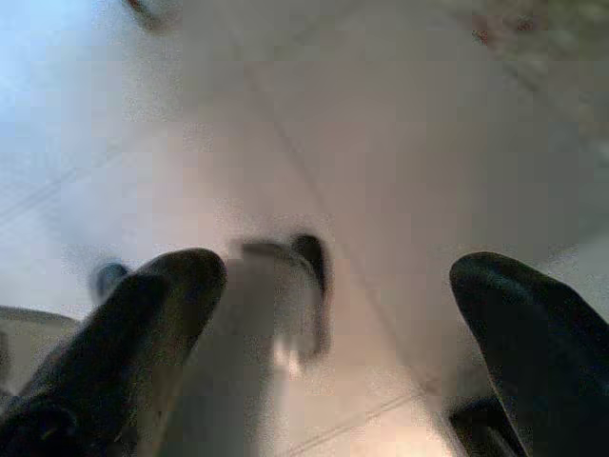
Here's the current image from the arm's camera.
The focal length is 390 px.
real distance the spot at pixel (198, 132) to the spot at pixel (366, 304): 36.7 cm.
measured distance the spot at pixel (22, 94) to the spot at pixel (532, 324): 75.4 cm.
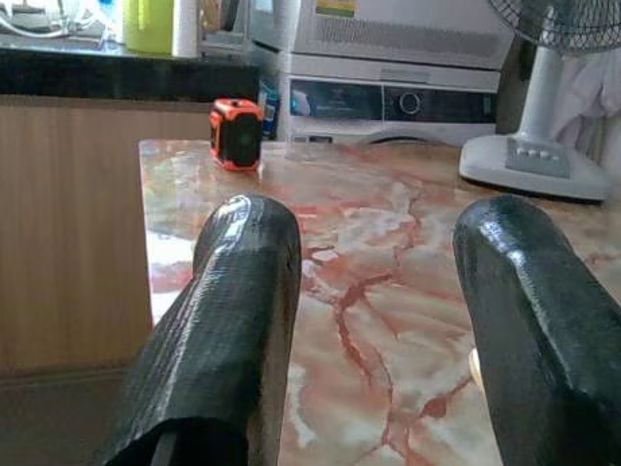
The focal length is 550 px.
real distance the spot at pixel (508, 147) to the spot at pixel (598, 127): 38.4 cm.
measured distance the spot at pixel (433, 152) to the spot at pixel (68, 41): 88.1 cm.
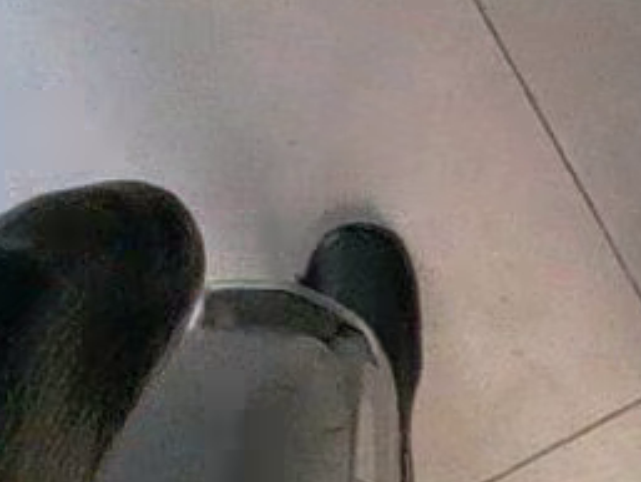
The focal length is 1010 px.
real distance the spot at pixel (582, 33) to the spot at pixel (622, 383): 20.5 cm.
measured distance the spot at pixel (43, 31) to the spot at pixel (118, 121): 6.9 cm.
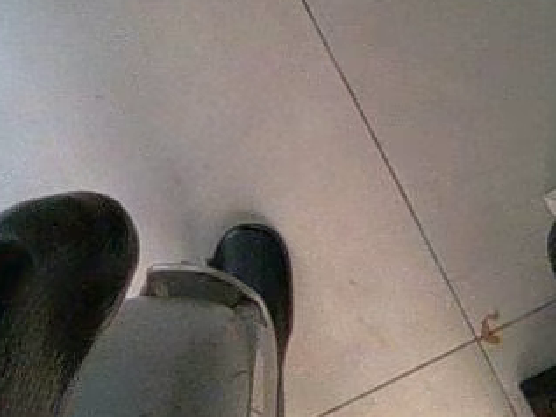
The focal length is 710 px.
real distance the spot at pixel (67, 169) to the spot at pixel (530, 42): 39.3 cm.
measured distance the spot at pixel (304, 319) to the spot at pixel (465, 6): 29.0 cm.
